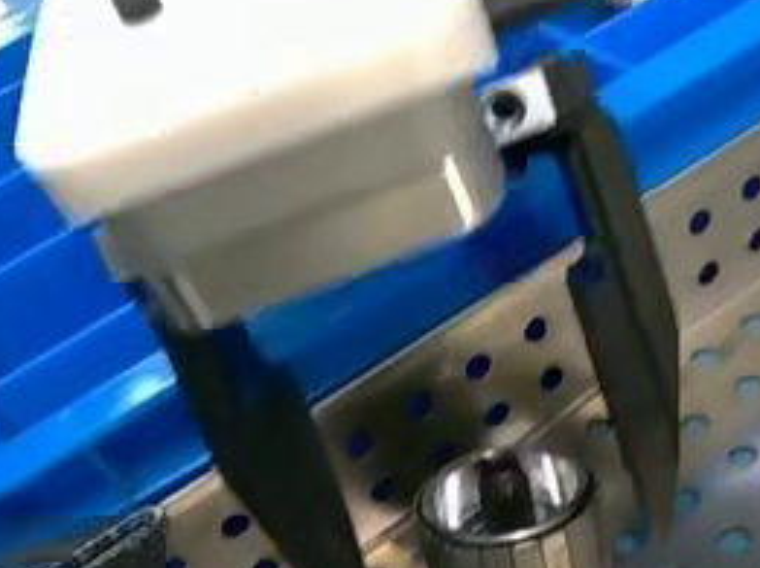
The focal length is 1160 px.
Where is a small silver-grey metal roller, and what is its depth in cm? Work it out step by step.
Location: (519, 560)
Edge pixels: (425, 562), (598, 524)
Span in the image = √((598 - 425)² + (562 - 524)²) = 177 px
Actual span ≈ 3.2 cm
Depth = focal length · actual span / span in the image = 1160 · 3.2 / 177 = 21.0 cm
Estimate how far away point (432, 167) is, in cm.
11.7
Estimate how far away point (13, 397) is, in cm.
26.7
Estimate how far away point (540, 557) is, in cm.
20.3
